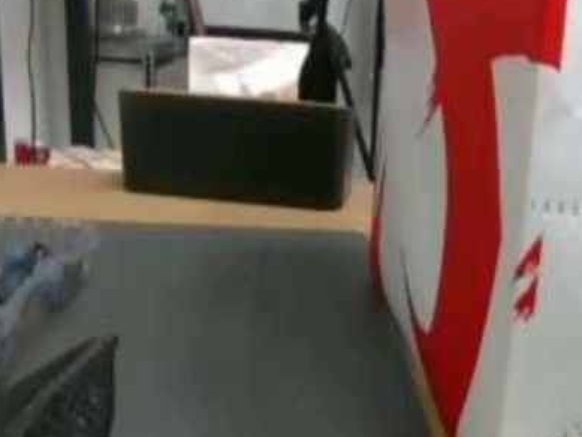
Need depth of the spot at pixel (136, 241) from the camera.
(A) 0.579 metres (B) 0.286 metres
(A) 0.579 metres
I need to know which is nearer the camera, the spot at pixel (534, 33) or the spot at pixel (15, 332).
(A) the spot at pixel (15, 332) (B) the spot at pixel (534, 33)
(B) the spot at pixel (534, 33)
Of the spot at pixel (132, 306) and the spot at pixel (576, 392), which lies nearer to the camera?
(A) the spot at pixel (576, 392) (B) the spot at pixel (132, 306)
(A) the spot at pixel (576, 392)
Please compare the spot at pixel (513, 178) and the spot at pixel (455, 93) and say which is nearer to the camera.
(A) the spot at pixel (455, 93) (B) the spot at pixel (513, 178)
(B) the spot at pixel (513, 178)
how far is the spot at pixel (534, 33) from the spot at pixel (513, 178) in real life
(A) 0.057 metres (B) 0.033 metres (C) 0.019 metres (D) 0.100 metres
(B) 0.033 metres
